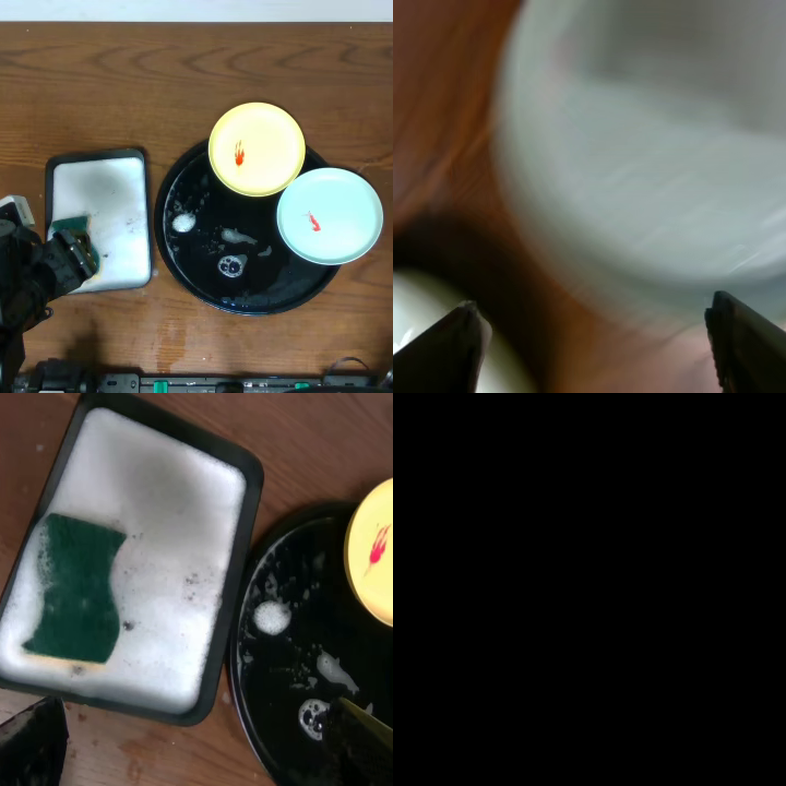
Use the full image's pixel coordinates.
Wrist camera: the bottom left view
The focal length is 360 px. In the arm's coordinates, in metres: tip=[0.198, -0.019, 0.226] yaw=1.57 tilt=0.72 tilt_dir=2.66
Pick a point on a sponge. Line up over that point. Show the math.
Sponge: pixel (77, 600)
Going straight down, the gripper lands at: (95, 669)
Offset right in the image: about -0.020 m
Offset up in the image: about 0.056 m
Image right, in the arm's axes = (cos(yaw), sin(yaw)) = (cos(1.57), sin(1.57)) = (0.001, 1.000)
Image up, in the arm's axes = (-sin(yaw), cos(yaw)) = (-1.000, 0.001)
Move = offset right * image right + offset up * image up = -0.020 * (0.001, 1.000) + 0.056 * (-1.000, 0.001) = (-0.056, -0.020) m
Goal = tip + move = (0.198, -0.019) + (-0.056, -0.020) = (0.142, -0.039) m
Length of the move = sqrt((-0.056)^2 + (-0.020)^2) = 0.059 m
Lined up before the move (within 0.02 m)? 0.059 >= 0.02, so no
